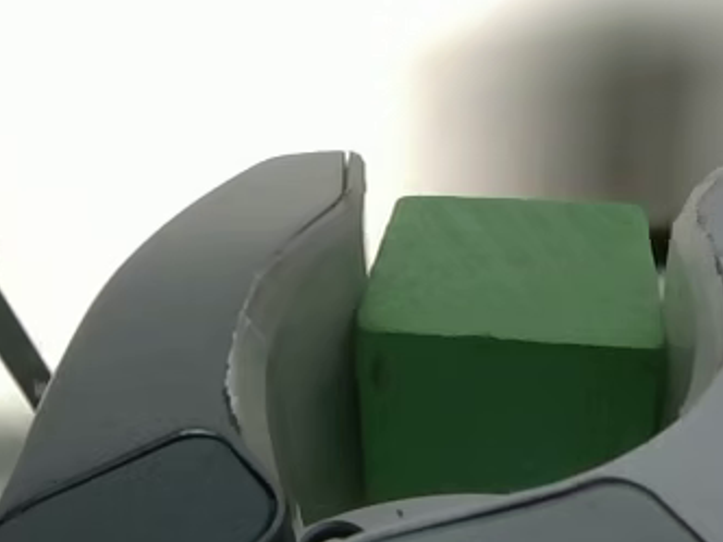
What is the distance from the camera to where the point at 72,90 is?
0.280 metres

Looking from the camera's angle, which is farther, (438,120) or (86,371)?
(438,120)

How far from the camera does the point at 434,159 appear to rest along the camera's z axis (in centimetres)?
27.3

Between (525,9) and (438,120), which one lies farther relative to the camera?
(438,120)

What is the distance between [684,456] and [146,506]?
4.2cm

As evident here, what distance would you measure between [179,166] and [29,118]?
2.14 inches

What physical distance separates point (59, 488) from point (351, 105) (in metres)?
0.208

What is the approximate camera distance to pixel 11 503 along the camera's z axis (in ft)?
0.233

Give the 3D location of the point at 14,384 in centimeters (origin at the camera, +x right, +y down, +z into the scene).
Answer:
(-15.1, 4.9, 37.0)

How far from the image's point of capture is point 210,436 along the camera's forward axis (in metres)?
0.074

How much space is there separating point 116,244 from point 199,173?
49 mm

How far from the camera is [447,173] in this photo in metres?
0.275

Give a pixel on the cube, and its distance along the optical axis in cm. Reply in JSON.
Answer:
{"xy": [512, 351], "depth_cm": 10.7}

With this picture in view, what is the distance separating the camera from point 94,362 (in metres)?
0.083

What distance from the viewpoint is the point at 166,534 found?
0.067m

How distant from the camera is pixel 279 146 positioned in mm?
279

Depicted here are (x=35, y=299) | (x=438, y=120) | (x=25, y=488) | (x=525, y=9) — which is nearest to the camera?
(x=25, y=488)

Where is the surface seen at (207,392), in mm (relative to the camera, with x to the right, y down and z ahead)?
(-14, 11, 78)
